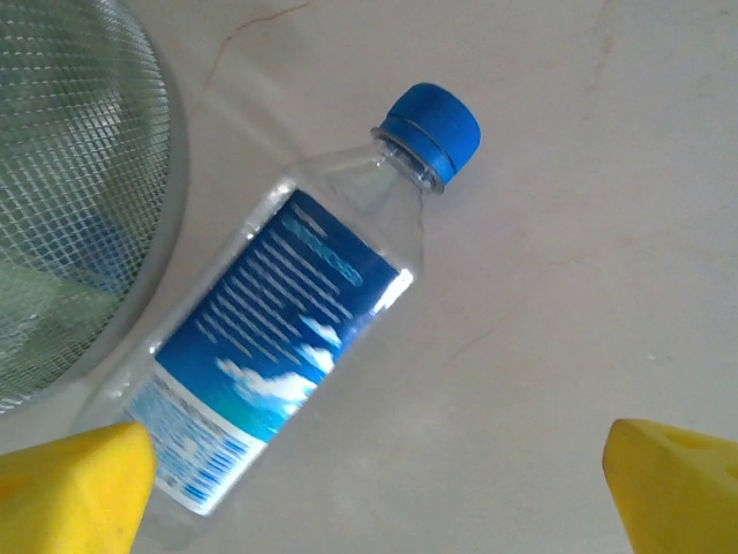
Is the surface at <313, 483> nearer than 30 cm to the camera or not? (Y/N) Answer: Y
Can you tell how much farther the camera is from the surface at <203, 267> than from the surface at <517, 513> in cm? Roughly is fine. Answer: How much farther the surface at <203, 267> is than the surface at <517, 513> from the camera: 3 cm.
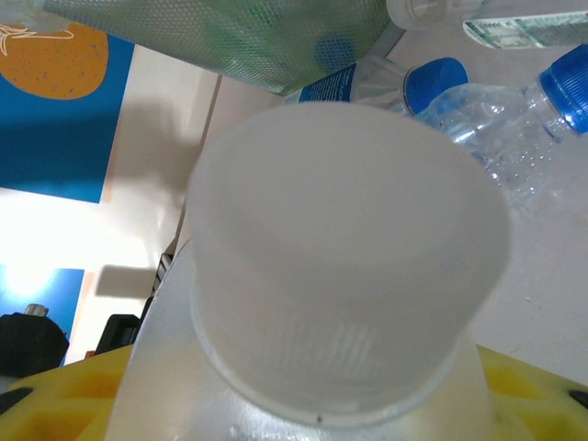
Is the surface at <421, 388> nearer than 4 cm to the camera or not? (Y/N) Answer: N
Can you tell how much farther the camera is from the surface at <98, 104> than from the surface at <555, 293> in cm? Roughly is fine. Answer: How much farther the surface at <98, 104> is than the surface at <555, 293> from the camera: 39 cm.
